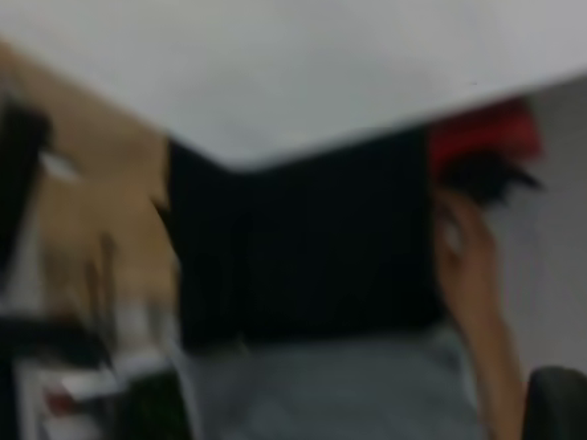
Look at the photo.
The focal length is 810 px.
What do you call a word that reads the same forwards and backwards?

A word that reads the same both ways is called a palindrome.

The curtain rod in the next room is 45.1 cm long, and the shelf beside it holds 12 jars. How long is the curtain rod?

45.1 cm

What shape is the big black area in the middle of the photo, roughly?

Roughly rectangular

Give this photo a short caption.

Blurry view of a hand beside something black

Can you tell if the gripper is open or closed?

No, it's too dark and blurry to tell

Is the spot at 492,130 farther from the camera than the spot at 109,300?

nope

